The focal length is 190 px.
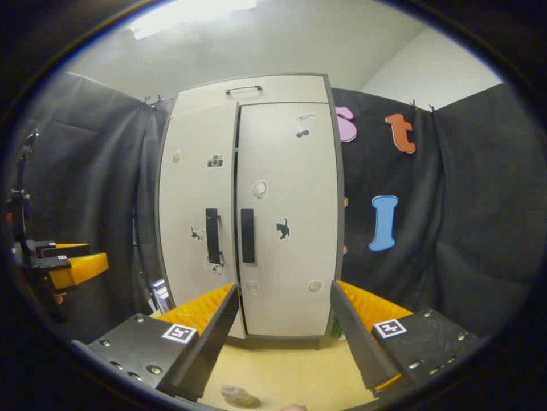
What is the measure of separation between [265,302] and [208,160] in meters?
0.453

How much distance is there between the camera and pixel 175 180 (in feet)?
1.487

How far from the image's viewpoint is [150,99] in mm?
740

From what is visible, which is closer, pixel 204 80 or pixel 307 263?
pixel 307 263

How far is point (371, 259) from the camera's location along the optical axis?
0.787 meters

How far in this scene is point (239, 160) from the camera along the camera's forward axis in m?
0.444

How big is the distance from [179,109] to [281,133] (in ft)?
1.222

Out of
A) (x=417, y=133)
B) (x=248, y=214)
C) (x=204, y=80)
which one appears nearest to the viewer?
(x=248, y=214)

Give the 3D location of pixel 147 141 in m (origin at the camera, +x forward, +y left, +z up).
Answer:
(0.813, 0.731, 0.425)

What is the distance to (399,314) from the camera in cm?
7.3

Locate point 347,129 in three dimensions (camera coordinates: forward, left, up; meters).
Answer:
(0.764, -0.356, 0.419)

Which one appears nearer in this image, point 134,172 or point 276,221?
point 276,221

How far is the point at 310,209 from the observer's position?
429 millimetres

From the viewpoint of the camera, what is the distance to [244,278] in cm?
43.4

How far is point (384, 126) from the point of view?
74.8 cm

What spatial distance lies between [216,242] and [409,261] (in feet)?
3.232

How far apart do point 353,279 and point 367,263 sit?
11.7cm

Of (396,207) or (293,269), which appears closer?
(293,269)

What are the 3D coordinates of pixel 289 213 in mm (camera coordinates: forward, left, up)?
(432, -37, -21)

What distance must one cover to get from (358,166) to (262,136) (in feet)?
1.762

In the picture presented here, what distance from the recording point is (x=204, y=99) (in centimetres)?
46.7

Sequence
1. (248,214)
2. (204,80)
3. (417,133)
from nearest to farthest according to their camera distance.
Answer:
(248,214)
(417,133)
(204,80)

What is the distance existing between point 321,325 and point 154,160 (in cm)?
111.4
